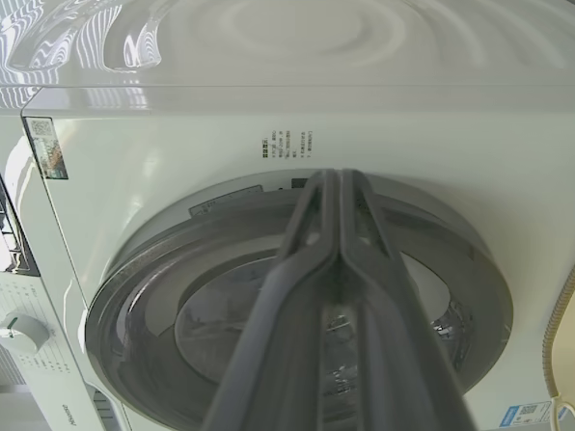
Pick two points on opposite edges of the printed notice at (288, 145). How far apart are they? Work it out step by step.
Physical size ≈ 4.9 cm
Edge pixels: (261, 145), (314, 145)
Size in pixels = 314 - 261 = 53 px
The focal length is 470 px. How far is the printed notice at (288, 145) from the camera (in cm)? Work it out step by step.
Distance from the camera = focal length * physical size / size in pixels = 470 * 4.9 / 53 = 43.5 cm
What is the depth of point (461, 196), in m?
0.486
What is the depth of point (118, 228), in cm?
47.9
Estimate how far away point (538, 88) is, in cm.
49.2
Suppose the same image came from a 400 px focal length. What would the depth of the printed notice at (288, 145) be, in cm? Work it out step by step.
Distance from the camera = focal length * physical size / size in pixels = 400 * 4.9 / 53 = 37.0 cm
